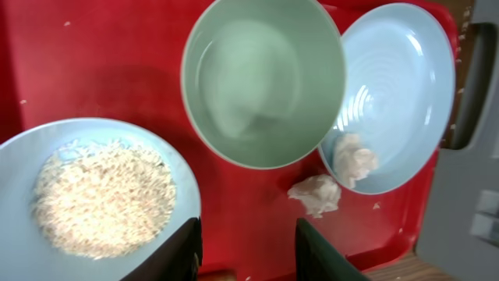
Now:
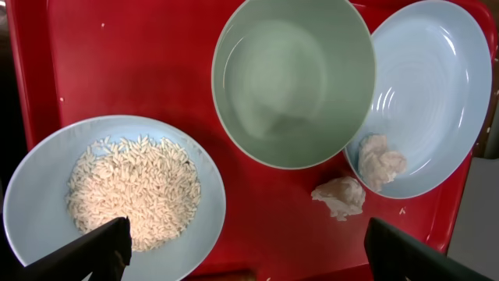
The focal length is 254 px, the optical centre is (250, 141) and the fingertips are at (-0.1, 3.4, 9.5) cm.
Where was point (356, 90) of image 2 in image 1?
[327, 91]
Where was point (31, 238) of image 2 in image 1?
out of view
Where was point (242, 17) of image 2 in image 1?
[212, 16]
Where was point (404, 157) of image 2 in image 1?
[376, 154]
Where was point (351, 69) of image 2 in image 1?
[322, 70]
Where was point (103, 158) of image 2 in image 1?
[72, 162]
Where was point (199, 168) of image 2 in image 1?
[174, 170]
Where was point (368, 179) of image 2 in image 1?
[342, 176]
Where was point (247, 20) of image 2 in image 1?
[219, 19]
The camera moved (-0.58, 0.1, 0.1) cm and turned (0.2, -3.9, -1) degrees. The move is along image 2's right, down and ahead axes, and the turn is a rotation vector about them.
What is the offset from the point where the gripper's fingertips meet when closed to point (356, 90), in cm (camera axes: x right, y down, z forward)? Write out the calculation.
In image 1: (327, 91)
Lens distortion: small
Corrected for the turn = (327, 91) rotated by (-0.2, 3.9, 1) degrees = (347, 92)
Parallax in x = 347 - 356 = -9 px, too small to triangulate
Depth ~ 19.1 cm
Right of the camera = (x - centre x) * depth / focal length = (356 - 250) * 19.1 / 254 = 8.0 cm
Down from the camera = (y - centre y) * depth / focal length = (90 - 141) * 19.1 / 254 = -3.8 cm
From the fingertips = (right, down, depth) - fingertips = (8.0, -3.8, 19.1) - (-0.1, 3.4, 9.5) = (8.1, -7.2, 9.6) cm
If I closed now, would that point be between the fingertips? no
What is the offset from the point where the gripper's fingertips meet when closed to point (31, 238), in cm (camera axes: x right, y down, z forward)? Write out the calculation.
In image 1: out of view, so can't triangulate
Depth ~ 14.4 cm
Right of the camera ~ -12.6 cm
Down from the camera ~ 5.6 cm
From the fingertips = (right, down, depth) - fingertips = (-12.6, 5.6, 14.4) - (-0.1, 3.4, 9.5) = (-12.5, 2.2, 4.9) cm
If I closed now, would that point be between the fingertips? no
